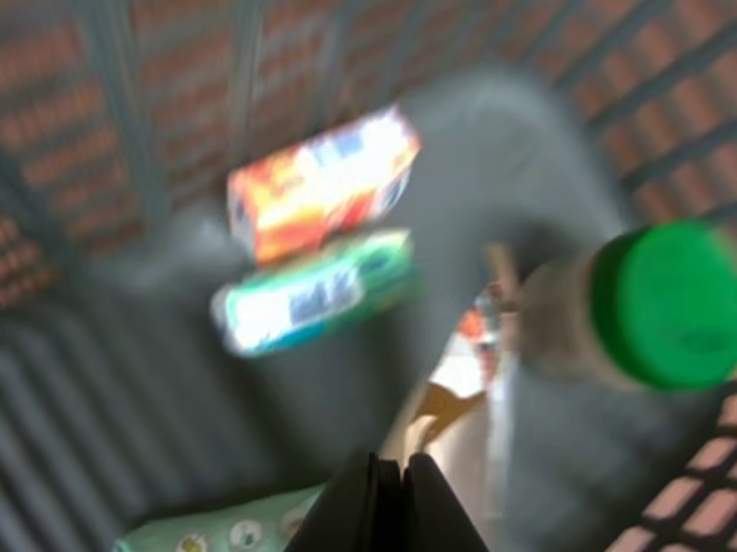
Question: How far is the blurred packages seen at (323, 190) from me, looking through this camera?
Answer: About 22.4 cm.

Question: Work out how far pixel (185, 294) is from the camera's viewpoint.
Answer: It's about 25.3 cm away.

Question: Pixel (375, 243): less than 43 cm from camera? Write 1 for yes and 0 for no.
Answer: 1

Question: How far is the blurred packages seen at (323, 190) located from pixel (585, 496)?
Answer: Roughly 19.9 cm.

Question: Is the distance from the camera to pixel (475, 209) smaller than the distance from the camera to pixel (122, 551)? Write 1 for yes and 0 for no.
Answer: 0

